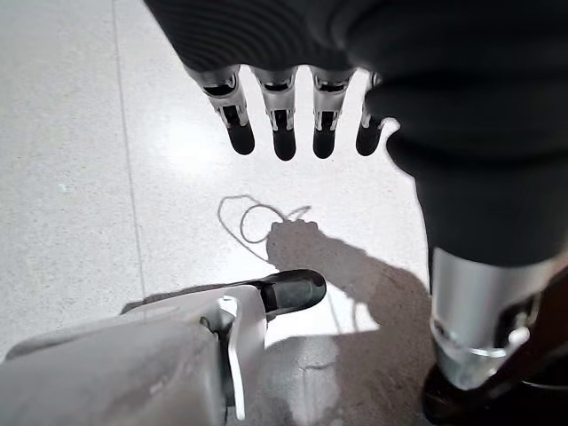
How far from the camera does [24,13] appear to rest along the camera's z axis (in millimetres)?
548

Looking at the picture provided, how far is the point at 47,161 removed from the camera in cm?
49.2

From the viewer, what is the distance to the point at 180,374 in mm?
149

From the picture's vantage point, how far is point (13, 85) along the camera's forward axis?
1.697ft

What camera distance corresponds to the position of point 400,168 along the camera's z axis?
74 mm

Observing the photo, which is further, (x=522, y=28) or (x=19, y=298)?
(x=19, y=298)

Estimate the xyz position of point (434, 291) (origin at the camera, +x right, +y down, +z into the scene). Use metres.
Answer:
(0.047, 0.021, 0.092)

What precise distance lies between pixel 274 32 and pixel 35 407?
154mm

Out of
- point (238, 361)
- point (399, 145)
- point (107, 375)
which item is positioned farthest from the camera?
point (238, 361)

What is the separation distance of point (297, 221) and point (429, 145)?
1.451 feet

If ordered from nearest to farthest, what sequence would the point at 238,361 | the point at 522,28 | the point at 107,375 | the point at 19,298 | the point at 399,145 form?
1. the point at 522,28
2. the point at 399,145
3. the point at 107,375
4. the point at 238,361
5. the point at 19,298

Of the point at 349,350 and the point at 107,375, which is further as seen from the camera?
the point at 349,350

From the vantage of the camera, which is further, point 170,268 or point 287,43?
point 170,268

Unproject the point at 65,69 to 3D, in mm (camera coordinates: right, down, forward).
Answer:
(-431, -305, 531)

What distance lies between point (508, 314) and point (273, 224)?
431mm

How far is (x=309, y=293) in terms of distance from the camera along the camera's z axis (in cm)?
45.9

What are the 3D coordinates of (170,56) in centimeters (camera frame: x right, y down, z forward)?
(-23.5, -34.1, 55.1)

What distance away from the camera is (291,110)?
161 mm

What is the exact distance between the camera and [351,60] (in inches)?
2.69

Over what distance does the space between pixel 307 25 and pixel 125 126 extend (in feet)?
1.839

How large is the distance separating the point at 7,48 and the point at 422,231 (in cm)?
87.6

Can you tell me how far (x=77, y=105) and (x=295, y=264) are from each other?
50.2 centimetres

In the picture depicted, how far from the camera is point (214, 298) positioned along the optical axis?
0.779ft
